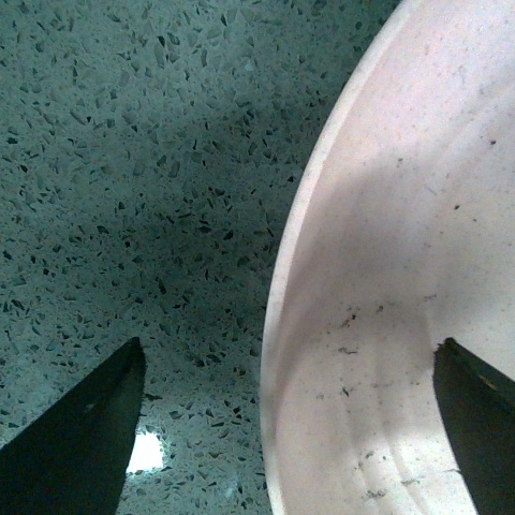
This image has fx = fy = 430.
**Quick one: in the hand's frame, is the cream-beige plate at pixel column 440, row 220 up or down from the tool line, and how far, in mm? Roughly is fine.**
27 mm up

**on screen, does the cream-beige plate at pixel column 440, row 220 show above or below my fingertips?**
above

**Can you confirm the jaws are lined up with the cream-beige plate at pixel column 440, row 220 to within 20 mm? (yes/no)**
no

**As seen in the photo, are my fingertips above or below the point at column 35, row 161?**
below

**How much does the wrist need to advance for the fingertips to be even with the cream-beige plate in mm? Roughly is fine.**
around 18 mm

